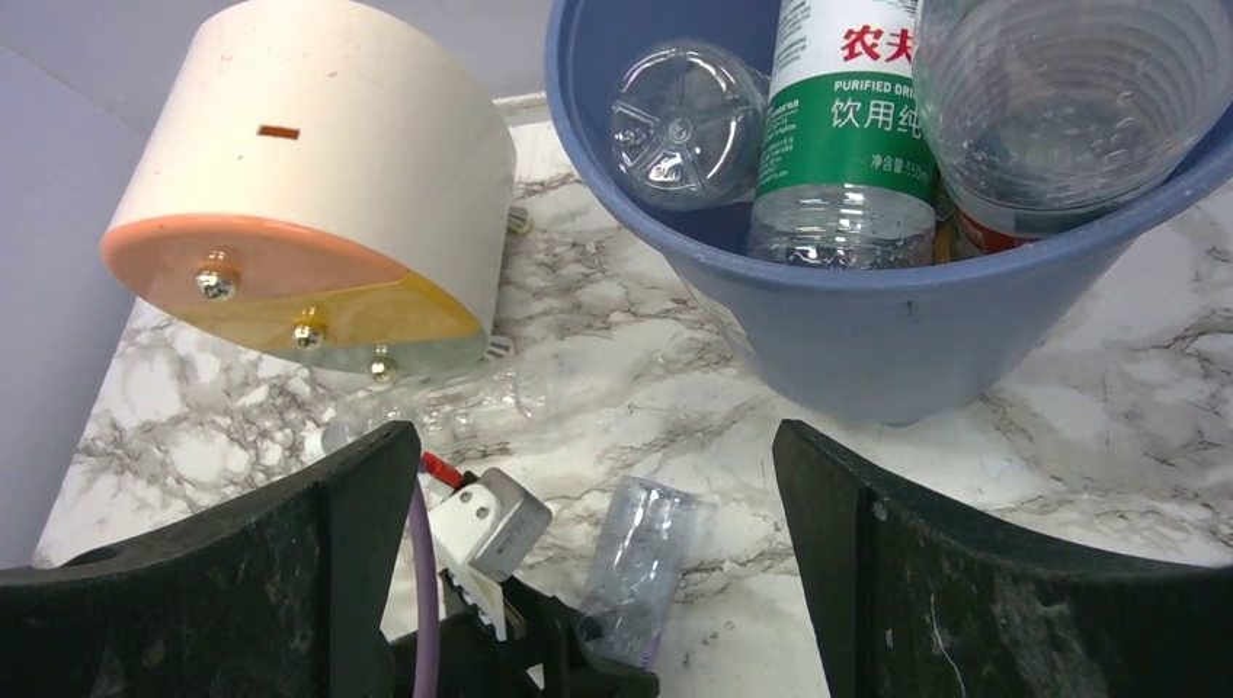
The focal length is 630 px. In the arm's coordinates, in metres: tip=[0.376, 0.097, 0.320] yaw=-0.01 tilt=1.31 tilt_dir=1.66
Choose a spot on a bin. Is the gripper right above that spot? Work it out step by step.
Bin: pixel (873, 322)
Spot straight below the gripper: (772, 558)
Offset right in the image ~ 0.070 m
Offset up in the image ~ 0.044 m
Image right, in the arm's axes = (cos(yaw), sin(yaw)) = (cos(-0.01), sin(-0.01)) = (1.000, -0.010)
Image up, in the arm's axes = (-sin(yaw), cos(yaw)) = (0.010, 1.000)
Move = offset right * image right + offset up * image up = 0.070 * (1.000, -0.010) + 0.044 * (0.010, 1.000) = (0.070, 0.043) m
Target = tip + move = (0.376, 0.097) + (0.070, 0.043) = (0.446, 0.140) m
Length of the move = sqrt(0.070**2 + 0.043**2) = 0.082 m
Lined up (within 0.02 m)? 0.082 >= 0.02, so no
